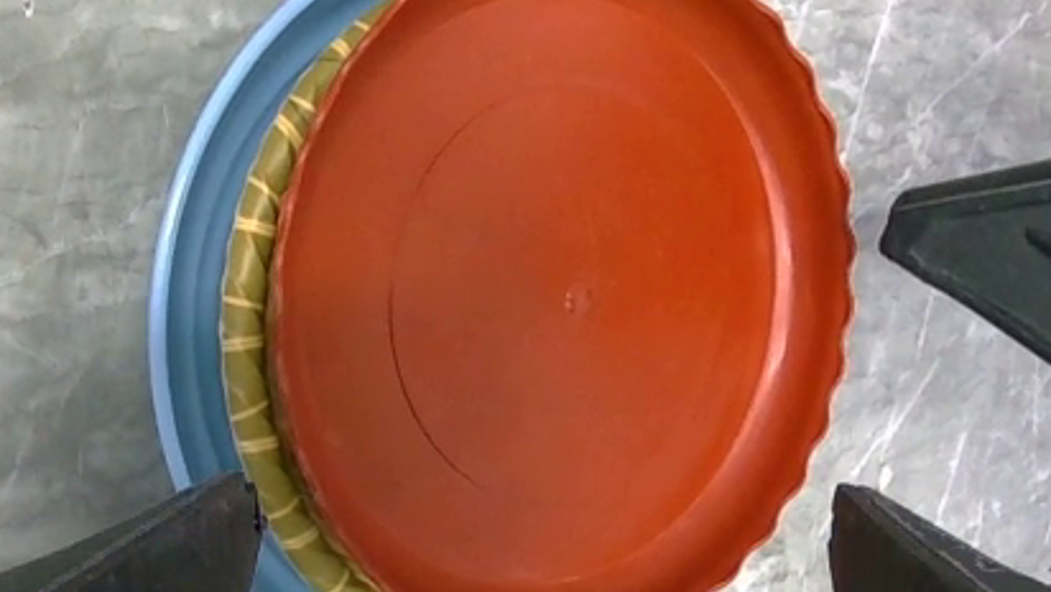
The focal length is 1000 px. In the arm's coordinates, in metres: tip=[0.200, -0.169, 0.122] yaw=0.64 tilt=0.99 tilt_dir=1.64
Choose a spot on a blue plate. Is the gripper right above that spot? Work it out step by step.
Blue plate: at (190, 353)
Going straight down, the gripper lands at: (324, 439)
Offset right in the picture ≈ -0.023 m
Offset up in the picture ≈ 0.018 m
Picture right, in the arm's axes = (cos(yaw), sin(yaw)) = (cos(0.64), sin(0.64)) = (0.802, 0.597)
Picture up, in the arm's axes = (-sin(yaw), cos(yaw)) = (-0.597, 0.802)
Move = offset right * picture right + offset up * picture up = -0.023 * (0.802, 0.597) + 0.018 * (-0.597, 0.802) = (-0.029, 0.001) m
Target = tip + move = (0.200, -0.169) + (-0.029, 0.001) = (0.171, -0.168) m
Distance to move = sqrt((-0.029)^2 + 0.001^2) = 0.029 m
Lined up (within 0.02 m)? 0.029 >= 0.02, so no
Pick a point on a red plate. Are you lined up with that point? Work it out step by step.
Red plate: at (559, 289)
Going straight down, the gripper lands at: (324, 439)
Offset right in the picture ≈ 0.065 m
Offset up in the picture ≈ 0.031 m
Picture right, in the arm's axes = (cos(yaw), sin(yaw)) = (cos(0.64), sin(0.64)) = (0.802, 0.597)
Picture up, in the arm's axes = (-sin(yaw), cos(yaw)) = (-0.597, 0.802)
Move = offset right * picture right + offset up * picture up = 0.065 * (0.802, 0.597) + 0.031 * (-0.597, 0.802) = (0.034, 0.064) m
Target = tip + move = (0.200, -0.169) + (0.034, 0.064) = (0.234, -0.105) m
Distance to move = sqrt(0.034^2 + 0.064^2) = 0.072 m
Lined up (within 0.02 m)? 0.072 >= 0.02, so no
